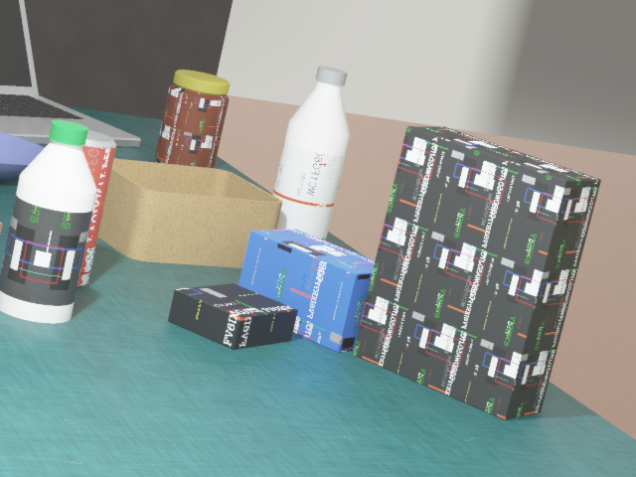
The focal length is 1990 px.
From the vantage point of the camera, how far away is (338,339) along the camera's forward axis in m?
1.730

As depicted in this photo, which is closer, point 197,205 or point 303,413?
point 303,413

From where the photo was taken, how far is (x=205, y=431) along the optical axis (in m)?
1.445

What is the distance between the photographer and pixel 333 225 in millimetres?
5357

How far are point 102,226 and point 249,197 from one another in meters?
0.161

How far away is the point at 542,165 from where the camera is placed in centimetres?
164.8

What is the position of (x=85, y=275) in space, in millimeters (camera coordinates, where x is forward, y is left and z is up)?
(1741, 203, -33)

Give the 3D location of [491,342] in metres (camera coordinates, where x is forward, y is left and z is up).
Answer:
(1.649, -0.144, -0.086)

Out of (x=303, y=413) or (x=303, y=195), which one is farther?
(x=303, y=195)

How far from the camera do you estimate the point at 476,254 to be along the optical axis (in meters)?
1.654

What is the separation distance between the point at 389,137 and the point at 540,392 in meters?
5.348

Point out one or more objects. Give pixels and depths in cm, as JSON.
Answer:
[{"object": "bin", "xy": [183, 217], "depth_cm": 189.9}, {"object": "box", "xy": [475, 269], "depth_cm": 165.6}]

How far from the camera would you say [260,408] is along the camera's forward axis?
1.528m

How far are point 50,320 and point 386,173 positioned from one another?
470.5 cm

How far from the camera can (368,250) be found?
514.3cm

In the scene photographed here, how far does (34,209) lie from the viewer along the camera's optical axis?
1600 mm

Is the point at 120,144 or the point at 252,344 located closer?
the point at 252,344

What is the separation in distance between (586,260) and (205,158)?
3436mm
